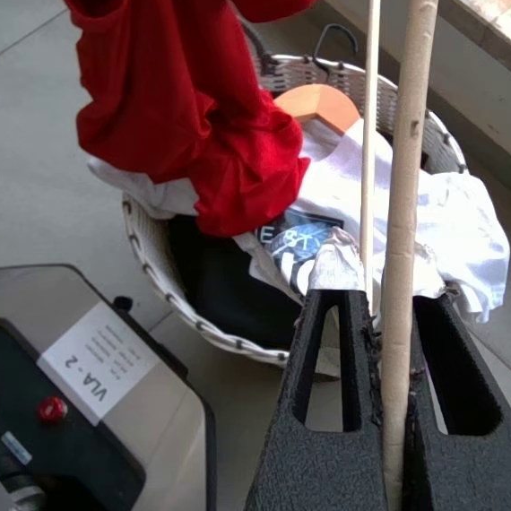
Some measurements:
d(the garment near (x=182, y=120), the white label near (x=99, y=358)) ... 11.4 in
width of the white label near (x=99, y=358) ... 3.8 in
camera proximity the garment near (x=182, y=120) vs the laundry basket near (x=286, y=71) ... The garment
